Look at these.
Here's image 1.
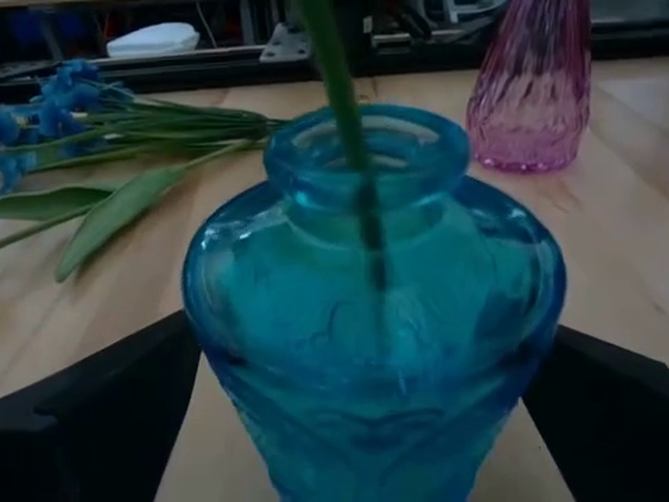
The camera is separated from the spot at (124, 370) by 7.1 cm.
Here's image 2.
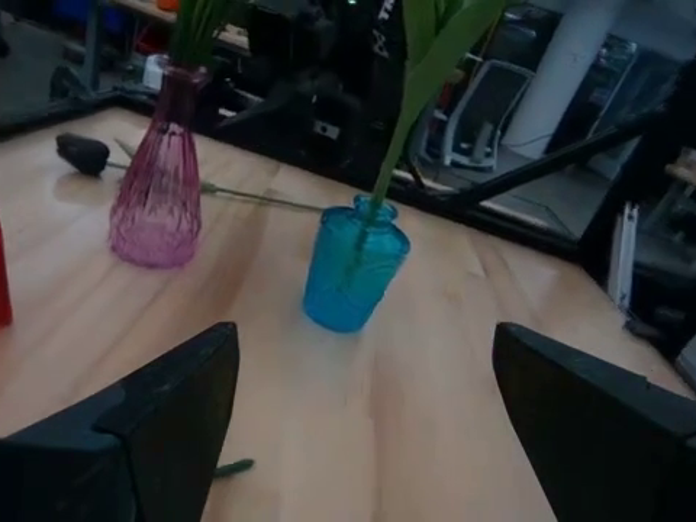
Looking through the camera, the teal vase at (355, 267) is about 33.4 cm away.
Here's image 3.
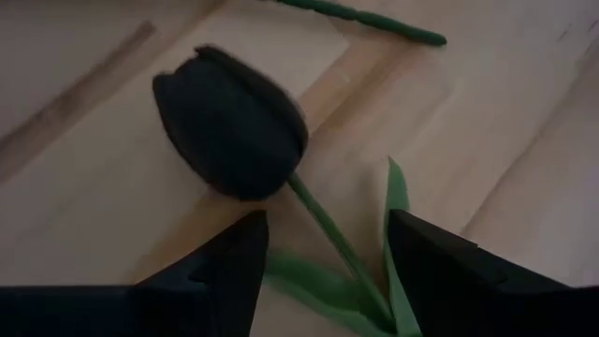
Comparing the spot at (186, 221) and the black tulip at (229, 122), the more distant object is the spot at (186, 221).
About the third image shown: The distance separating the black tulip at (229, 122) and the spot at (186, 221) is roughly 4.2 cm.
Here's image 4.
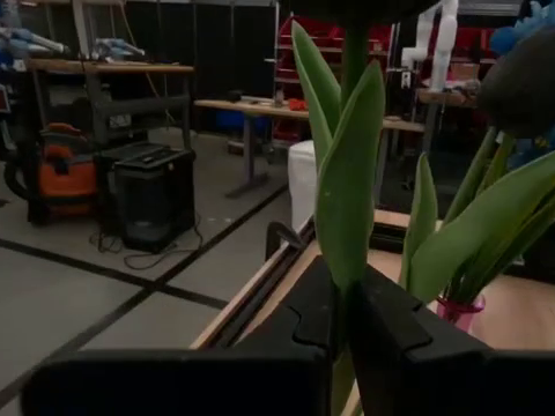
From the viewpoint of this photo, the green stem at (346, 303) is 9.1 cm away.
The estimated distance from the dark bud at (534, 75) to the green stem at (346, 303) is 12.3 cm.
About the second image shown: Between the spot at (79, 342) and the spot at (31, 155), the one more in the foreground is the spot at (79, 342).
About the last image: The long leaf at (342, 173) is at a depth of 8.2 cm.
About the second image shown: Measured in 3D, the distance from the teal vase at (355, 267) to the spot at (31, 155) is 34.4 cm.
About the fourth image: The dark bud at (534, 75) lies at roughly 13.8 cm from the camera.
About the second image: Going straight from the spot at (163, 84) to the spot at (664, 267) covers 81.3 cm.
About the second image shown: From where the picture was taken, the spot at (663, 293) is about 72.3 cm away.
